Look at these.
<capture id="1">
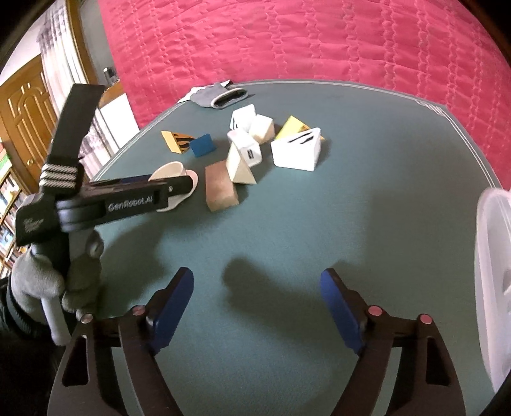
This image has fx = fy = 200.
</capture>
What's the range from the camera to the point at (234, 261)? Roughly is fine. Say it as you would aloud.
one hundred forty-eight millimetres

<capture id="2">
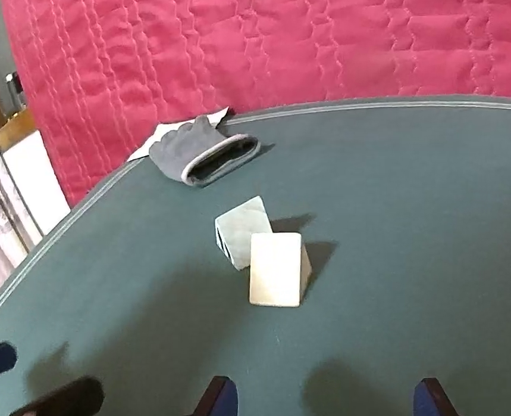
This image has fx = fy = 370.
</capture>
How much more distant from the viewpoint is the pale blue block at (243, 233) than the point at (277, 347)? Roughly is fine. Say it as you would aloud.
fifty millimetres

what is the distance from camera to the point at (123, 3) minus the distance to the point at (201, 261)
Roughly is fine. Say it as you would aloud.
two hundred ninety-one millimetres

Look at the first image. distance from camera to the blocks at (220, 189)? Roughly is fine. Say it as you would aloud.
one hundred eighty-two millimetres

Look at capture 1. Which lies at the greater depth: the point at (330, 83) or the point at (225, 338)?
the point at (330, 83)

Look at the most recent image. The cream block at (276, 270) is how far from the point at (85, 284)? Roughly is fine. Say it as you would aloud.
one hundred eighty-five millimetres

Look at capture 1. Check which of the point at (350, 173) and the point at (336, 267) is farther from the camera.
the point at (350, 173)

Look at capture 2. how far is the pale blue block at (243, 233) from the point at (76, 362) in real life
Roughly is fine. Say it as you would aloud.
one hundred forty-one millimetres

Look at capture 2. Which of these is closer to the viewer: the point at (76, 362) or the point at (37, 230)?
the point at (76, 362)

